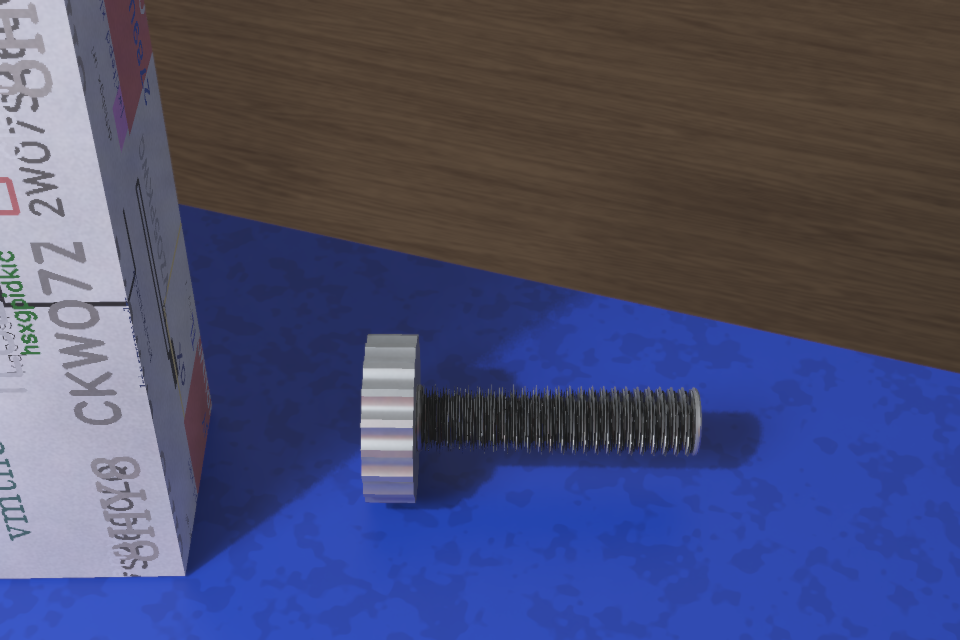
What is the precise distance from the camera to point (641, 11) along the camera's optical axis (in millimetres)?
2111

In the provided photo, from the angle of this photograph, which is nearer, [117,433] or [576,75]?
[117,433]

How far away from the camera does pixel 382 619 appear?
0.31m

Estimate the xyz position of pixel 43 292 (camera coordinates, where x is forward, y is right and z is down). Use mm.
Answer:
(258, -79, -5)

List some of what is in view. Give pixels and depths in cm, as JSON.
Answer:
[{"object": "bolt", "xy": [512, 418], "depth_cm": 32.0}]

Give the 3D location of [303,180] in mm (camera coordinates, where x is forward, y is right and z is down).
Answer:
(1797, -222, -176)

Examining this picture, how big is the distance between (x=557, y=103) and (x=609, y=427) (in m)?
1.64

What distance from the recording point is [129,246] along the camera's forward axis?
26.2cm

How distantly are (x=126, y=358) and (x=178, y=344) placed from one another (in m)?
0.04

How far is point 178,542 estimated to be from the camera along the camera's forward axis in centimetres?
30.7

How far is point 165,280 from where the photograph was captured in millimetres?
296

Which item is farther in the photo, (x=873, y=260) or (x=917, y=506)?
(x=873, y=260)

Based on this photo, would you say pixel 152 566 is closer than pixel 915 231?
Yes

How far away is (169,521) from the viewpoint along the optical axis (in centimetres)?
30.2

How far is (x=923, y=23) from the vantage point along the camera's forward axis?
2093mm

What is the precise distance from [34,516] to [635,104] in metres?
1.69

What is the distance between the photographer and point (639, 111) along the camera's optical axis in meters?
1.92

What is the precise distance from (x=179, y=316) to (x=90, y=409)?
0.04 metres
